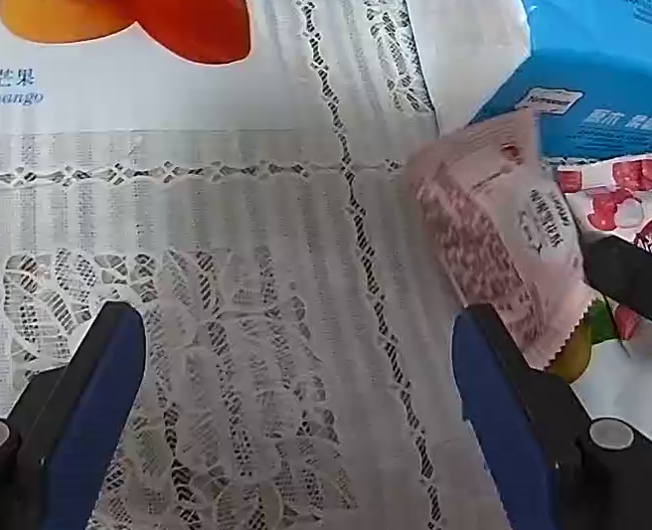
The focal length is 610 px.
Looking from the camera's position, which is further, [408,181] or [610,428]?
[408,181]

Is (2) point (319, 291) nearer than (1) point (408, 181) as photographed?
Yes

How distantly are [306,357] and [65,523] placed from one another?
0.09 meters

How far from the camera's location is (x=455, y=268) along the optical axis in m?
0.18

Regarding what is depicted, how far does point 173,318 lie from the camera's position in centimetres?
15.0

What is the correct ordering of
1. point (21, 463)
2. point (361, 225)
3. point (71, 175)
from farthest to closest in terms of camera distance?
point (361, 225) > point (71, 175) > point (21, 463)

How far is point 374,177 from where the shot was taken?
186mm

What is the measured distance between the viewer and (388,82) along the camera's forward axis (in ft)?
0.66

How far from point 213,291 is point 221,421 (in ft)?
0.11

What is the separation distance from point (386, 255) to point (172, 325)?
6.6cm

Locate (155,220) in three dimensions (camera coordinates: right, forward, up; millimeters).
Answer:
(-45, 156, 11)

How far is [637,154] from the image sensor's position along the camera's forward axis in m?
0.23

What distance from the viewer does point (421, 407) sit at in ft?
0.54

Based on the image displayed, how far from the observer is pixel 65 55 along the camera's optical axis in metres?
0.16

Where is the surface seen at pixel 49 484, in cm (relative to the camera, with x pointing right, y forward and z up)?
(-3.5, 7.1, -3.0)

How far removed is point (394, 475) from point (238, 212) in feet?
0.27

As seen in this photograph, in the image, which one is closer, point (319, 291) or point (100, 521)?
point (100, 521)

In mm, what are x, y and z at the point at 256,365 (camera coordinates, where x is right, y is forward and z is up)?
(-17, 153, -26)

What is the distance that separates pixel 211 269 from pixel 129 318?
0.160ft

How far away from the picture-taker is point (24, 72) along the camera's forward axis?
0.15 m

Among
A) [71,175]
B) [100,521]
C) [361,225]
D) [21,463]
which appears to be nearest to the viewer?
[21,463]

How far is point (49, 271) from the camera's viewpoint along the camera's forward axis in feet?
0.46
